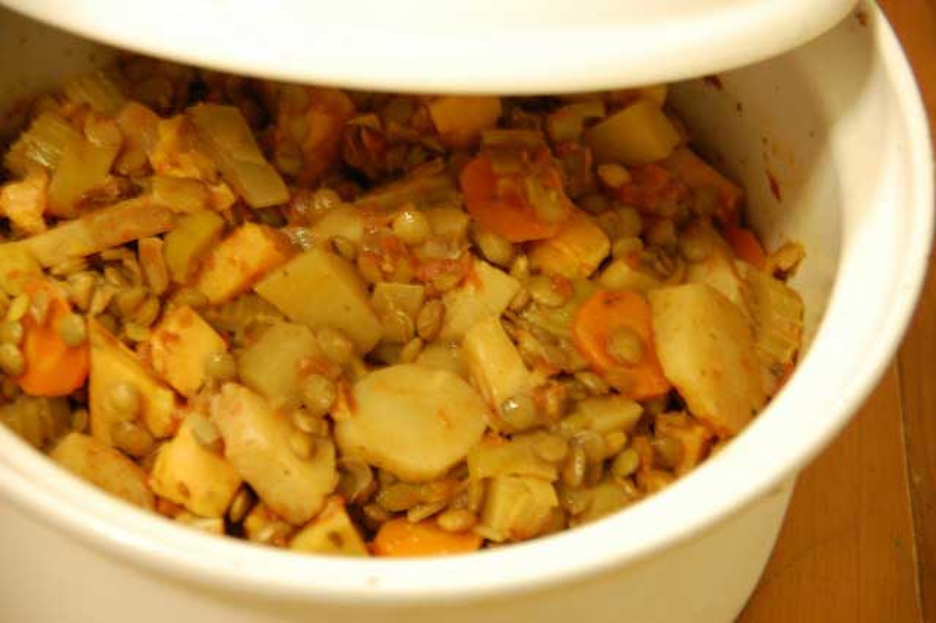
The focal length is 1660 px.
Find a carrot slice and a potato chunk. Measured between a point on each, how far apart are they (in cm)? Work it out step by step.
Carrot slice: pixel (50, 350), depth ≈ 35.2 cm
Potato chunk: pixel (411, 421), depth ≈ 34.2 cm
Gap across the image ≈ 7.8 cm
Depth gap = 35.2 - 34.2 = 1.0 cm
Distance = sqrt(gap across the image^2 + depth gap^2) = sqrt(7.8^2 + 1.0^2) = 7.9 cm
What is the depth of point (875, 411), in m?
0.424
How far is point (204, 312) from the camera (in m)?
0.365
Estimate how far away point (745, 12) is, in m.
0.317
